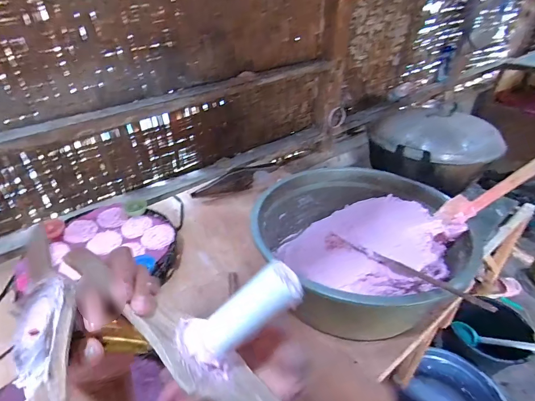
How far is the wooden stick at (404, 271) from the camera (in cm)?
51.2
